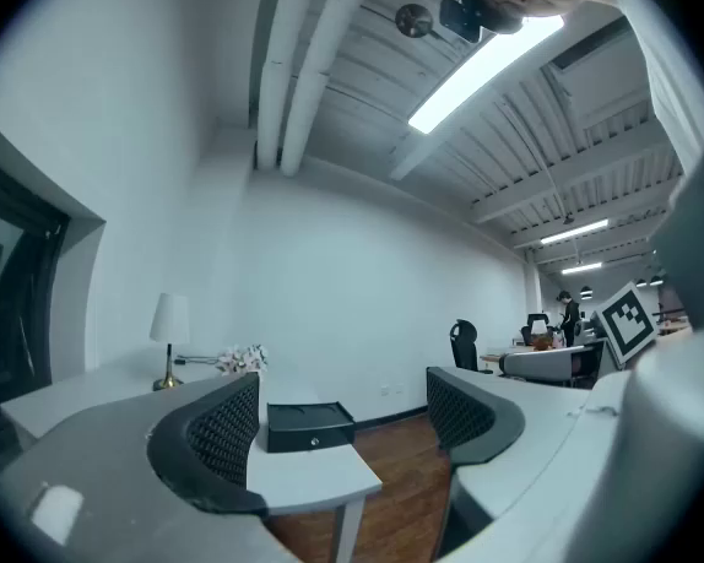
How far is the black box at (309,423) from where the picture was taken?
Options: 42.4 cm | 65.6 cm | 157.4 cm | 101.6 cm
42.4 cm
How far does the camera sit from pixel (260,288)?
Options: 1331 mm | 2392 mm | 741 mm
1331 mm
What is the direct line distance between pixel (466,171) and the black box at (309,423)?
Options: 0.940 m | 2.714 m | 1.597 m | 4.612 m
2.714 m
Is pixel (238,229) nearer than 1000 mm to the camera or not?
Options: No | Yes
No
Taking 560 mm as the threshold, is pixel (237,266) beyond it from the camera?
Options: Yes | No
Yes
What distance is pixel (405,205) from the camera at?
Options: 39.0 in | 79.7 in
79.7 in
